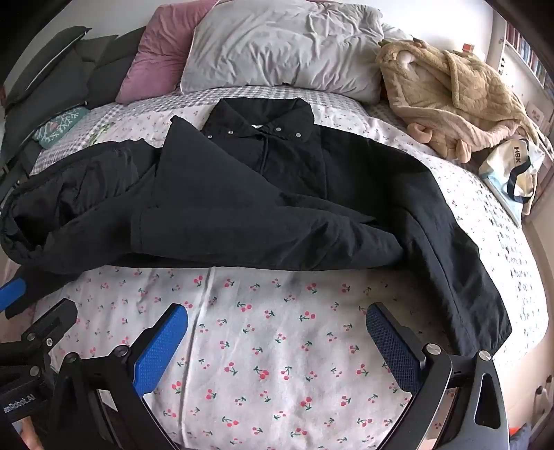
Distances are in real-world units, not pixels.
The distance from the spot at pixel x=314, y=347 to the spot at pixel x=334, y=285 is 91 millimetres.
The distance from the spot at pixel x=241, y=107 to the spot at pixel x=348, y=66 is 551 millimetres.
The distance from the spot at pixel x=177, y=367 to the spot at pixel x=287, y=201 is 275 millimetres.
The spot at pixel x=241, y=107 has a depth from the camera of 443 millimetres.
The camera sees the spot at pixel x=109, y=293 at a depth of 242 millimetres.
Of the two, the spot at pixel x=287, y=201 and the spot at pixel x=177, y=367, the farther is the spot at pixel x=287, y=201.
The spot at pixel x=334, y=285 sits 284 millimetres from the camera.
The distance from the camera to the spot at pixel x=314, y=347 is 238 millimetres.
